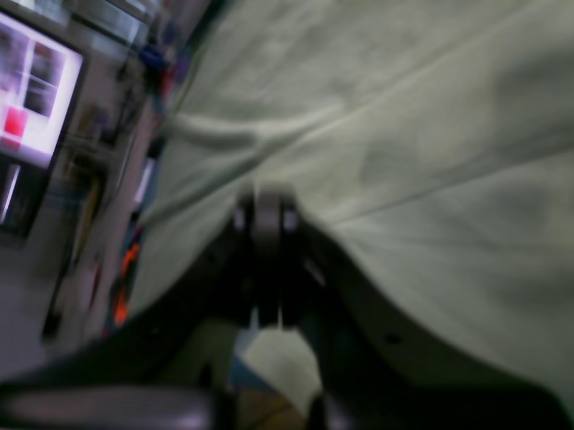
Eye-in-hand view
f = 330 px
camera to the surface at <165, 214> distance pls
44.1 centimetres.
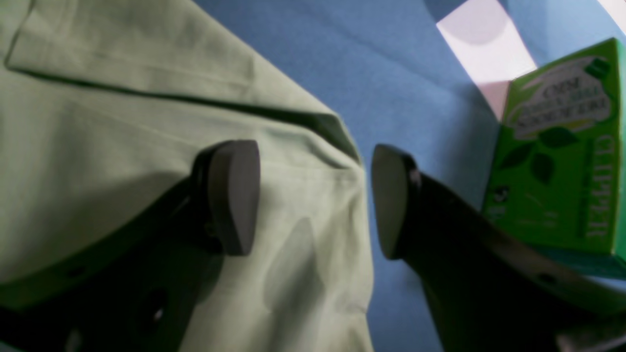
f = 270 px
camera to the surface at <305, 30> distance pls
15.9 centimetres.
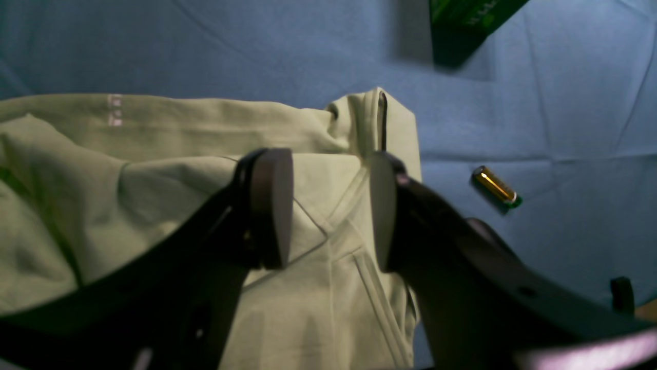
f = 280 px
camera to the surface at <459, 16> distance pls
26.5 centimetres.
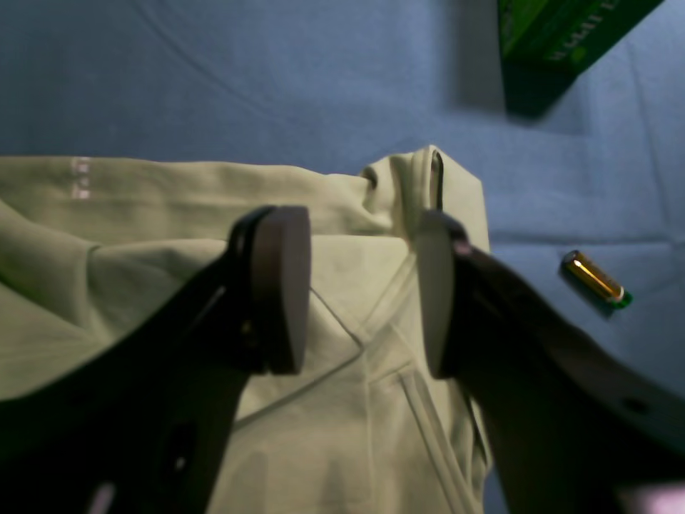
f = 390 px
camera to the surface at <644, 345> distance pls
25.7 centimetres.
